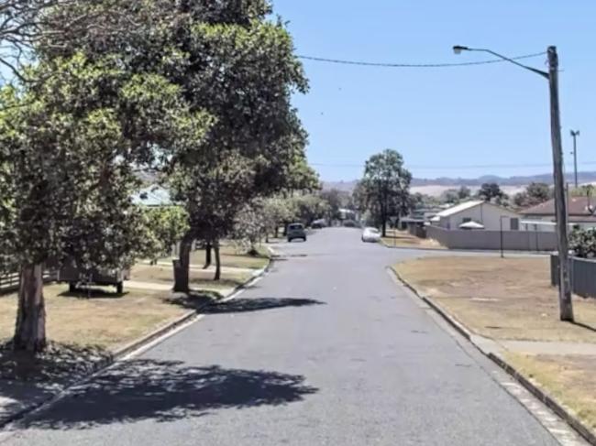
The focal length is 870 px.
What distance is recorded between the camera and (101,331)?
17500 mm

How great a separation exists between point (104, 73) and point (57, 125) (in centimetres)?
163

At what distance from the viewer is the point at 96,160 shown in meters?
11.8

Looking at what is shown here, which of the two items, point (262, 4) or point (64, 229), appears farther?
point (262, 4)

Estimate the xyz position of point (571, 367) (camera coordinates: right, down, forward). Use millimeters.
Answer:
(4083, 2161, 13047)

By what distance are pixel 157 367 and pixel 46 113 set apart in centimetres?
457

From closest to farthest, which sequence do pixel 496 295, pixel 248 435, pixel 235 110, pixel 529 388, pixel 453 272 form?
1. pixel 248 435
2. pixel 529 388
3. pixel 235 110
4. pixel 496 295
5. pixel 453 272

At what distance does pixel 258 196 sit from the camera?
3180 centimetres

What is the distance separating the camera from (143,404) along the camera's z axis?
1051cm

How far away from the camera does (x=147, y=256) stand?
1440 cm

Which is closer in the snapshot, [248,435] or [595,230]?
[248,435]

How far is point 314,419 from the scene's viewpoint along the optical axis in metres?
9.30

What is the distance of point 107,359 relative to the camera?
46.9 ft

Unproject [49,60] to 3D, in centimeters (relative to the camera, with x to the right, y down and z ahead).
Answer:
(-356, -233, 1254)

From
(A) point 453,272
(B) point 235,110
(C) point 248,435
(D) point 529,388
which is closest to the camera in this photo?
(C) point 248,435

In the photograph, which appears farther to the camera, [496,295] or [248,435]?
[496,295]

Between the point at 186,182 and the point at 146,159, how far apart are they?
13500 mm

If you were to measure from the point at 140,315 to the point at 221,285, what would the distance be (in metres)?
14.4

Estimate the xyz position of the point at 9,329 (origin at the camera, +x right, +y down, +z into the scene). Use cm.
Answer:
(-571, 211, 1733)

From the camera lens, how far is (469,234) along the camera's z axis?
79.9 metres

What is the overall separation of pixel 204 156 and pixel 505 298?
53.5 feet

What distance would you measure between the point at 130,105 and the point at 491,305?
16122 mm

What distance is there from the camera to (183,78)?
1529cm
